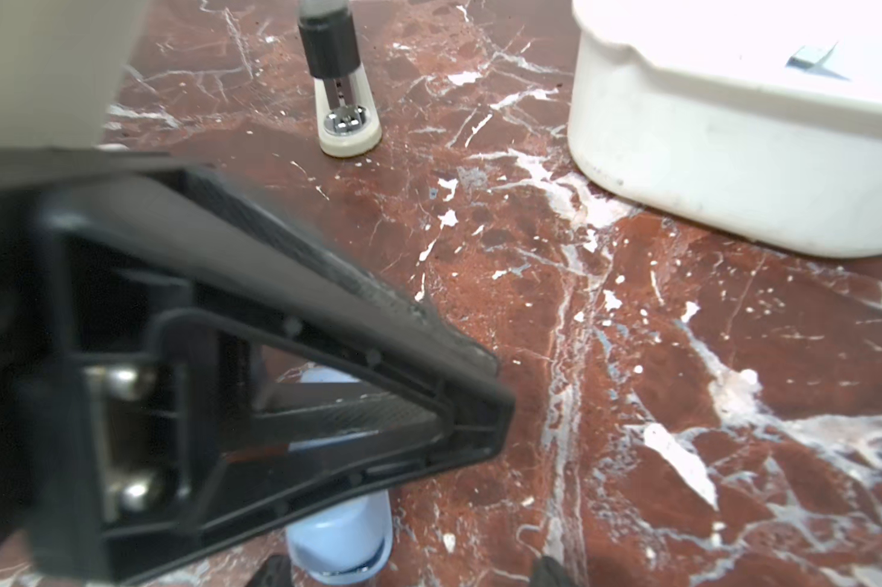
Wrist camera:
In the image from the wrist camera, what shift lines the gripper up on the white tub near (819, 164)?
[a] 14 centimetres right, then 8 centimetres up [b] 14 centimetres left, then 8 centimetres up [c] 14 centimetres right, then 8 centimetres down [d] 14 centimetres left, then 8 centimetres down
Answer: [a]
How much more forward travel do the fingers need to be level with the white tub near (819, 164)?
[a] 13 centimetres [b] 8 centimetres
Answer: [b]
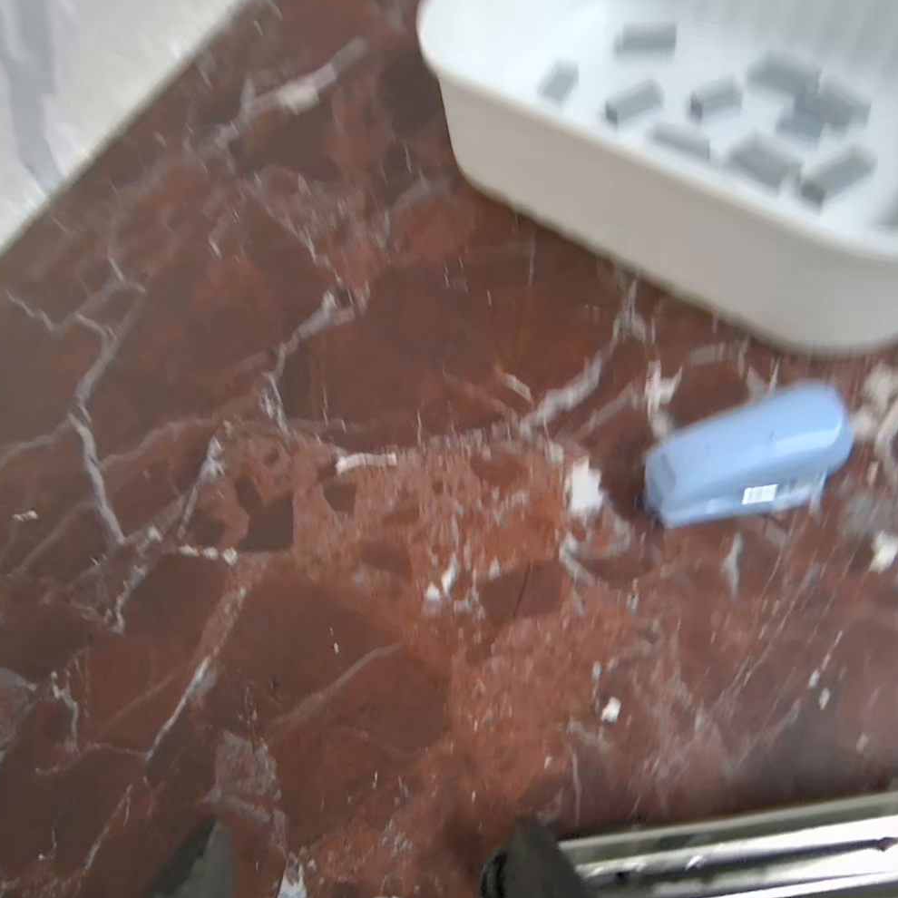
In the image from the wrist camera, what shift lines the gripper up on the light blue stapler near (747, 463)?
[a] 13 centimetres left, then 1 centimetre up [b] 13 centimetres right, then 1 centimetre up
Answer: [b]
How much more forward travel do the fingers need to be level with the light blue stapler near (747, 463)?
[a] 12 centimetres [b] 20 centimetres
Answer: [a]
